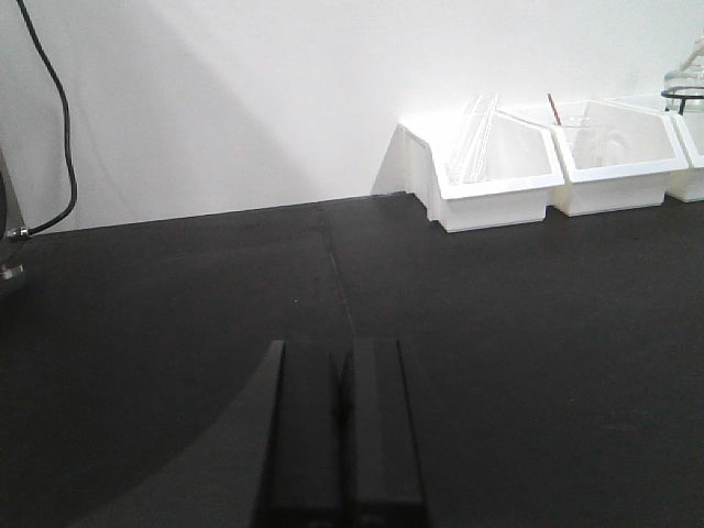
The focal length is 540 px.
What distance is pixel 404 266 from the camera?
0.613 metres

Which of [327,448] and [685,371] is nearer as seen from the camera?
[327,448]

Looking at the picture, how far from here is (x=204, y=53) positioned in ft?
2.549

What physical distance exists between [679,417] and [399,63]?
607mm

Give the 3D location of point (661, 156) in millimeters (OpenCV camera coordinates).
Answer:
(411, -104, 699)

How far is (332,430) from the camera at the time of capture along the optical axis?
0.088m

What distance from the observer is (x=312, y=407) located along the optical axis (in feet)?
0.303

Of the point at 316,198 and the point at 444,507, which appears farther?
the point at 316,198

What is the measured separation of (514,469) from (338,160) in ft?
1.956

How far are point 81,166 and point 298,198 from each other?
32.4 cm

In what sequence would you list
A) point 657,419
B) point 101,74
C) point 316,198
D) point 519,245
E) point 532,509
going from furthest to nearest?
point 316,198
point 101,74
point 519,245
point 657,419
point 532,509

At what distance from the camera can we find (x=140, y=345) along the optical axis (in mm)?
500

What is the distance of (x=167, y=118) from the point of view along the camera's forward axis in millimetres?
801

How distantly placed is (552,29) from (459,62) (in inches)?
5.85

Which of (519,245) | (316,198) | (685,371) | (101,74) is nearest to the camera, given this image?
(685,371)

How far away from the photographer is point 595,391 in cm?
39.1

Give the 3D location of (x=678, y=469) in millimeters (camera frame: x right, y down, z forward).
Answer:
(198, 135, 319)

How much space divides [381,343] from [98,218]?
2.704 ft

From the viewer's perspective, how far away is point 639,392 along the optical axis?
385mm

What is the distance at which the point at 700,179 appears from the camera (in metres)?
0.699

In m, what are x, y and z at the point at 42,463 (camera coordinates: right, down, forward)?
(-0.200, 0.152, 0.367)

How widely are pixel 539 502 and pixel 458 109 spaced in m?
0.649

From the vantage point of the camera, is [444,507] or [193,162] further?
[193,162]
